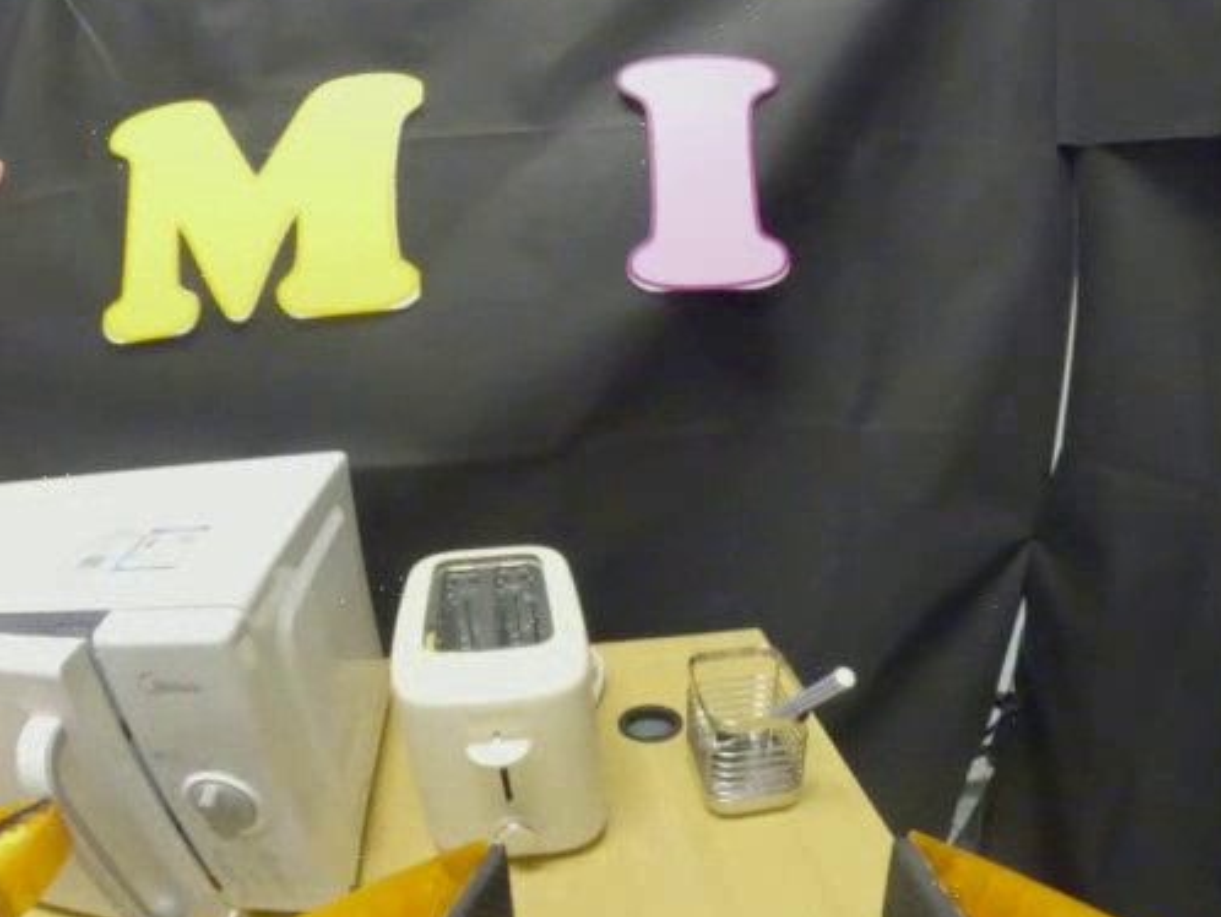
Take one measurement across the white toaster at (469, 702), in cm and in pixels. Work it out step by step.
Actual span ≈ 12.0 cm
Endpoints: (394, 705), (597, 698)
Apparent span = √((597 - 394)² + (705 - 698)²) = 203 px
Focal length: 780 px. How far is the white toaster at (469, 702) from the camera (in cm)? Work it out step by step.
Distance = focal length × actual span / apparent span = 780 × 12.0 / 203 = 46.1 cm
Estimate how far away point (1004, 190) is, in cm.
74.9
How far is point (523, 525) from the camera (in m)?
0.828
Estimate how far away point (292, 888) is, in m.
0.387
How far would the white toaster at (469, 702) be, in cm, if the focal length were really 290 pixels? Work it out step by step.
Distance = focal length × actual span / apparent span = 290 × 12.0 / 203 = 17.1 cm
